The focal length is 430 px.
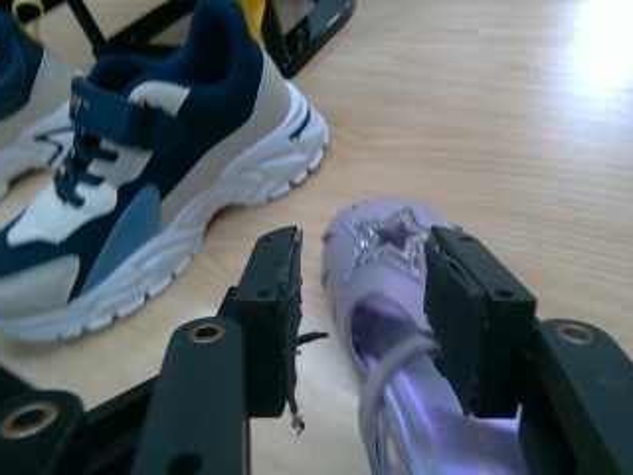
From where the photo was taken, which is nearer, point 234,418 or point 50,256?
point 234,418

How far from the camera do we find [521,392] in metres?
0.070

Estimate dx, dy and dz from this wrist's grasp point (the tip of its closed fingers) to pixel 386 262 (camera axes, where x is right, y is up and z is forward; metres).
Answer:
(0.016, -0.003, 0.054)

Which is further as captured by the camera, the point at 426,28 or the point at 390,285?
the point at 426,28

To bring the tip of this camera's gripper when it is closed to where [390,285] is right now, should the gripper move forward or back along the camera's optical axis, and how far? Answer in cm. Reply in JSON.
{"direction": "forward", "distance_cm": 4.5}

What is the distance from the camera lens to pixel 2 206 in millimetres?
334

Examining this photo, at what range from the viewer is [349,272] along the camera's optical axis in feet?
0.572

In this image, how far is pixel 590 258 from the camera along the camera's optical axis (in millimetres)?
201

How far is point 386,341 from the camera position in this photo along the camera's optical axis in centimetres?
14.9

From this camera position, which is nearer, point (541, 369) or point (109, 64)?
point (541, 369)

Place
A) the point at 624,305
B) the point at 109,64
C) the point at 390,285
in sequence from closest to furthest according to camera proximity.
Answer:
the point at 390,285
the point at 624,305
the point at 109,64

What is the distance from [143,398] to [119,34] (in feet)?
1.767

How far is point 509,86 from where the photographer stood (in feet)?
0.991

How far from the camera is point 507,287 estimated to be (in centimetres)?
7.2

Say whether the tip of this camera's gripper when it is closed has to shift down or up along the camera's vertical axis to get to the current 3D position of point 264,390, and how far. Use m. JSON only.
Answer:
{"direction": "down", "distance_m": 0.022}

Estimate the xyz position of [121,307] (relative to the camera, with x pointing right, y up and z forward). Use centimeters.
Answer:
(-10.3, -3.7, 23.0)

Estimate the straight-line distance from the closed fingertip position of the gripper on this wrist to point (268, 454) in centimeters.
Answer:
10.7

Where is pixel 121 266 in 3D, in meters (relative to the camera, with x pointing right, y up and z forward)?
(-0.101, -0.015, 0.225)

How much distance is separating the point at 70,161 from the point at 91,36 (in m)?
0.323

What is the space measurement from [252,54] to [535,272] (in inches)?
7.13

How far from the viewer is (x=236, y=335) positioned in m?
0.070

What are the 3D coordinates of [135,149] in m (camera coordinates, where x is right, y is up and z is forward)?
(-0.087, 0.042, 0.209)

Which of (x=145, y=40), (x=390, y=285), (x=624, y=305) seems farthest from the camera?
(x=145, y=40)

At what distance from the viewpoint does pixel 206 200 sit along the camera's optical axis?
249mm

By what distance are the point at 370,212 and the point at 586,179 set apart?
132 mm

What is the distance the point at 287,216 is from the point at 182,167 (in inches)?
2.67

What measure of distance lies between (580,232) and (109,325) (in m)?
0.250
